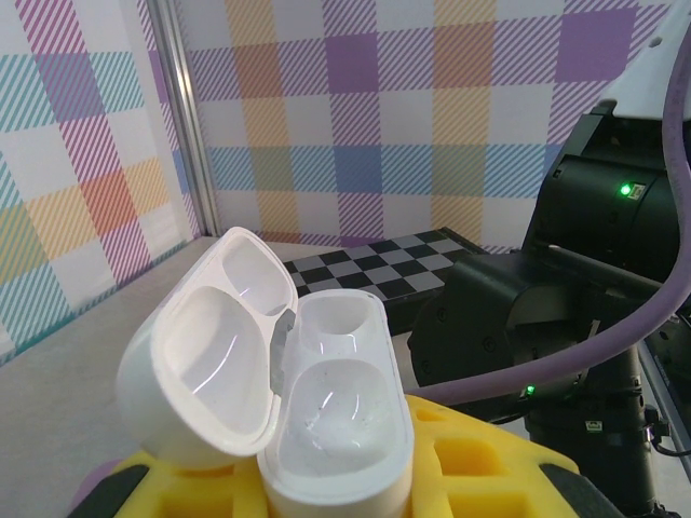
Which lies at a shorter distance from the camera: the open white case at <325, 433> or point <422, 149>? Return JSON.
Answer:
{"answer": "open white case at <325, 433>"}
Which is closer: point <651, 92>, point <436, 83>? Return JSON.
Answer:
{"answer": "point <651, 92>"}
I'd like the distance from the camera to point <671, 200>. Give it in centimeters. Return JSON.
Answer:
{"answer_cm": 17.6}
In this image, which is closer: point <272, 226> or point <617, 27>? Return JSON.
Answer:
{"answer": "point <617, 27>"}
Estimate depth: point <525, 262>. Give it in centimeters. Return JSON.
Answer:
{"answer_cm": 19.3}
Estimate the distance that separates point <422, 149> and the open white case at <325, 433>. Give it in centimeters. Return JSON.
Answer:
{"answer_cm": 70.2}
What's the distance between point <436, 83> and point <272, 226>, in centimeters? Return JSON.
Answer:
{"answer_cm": 42.1}
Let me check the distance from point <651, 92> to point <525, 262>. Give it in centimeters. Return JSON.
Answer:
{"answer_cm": 10.1}
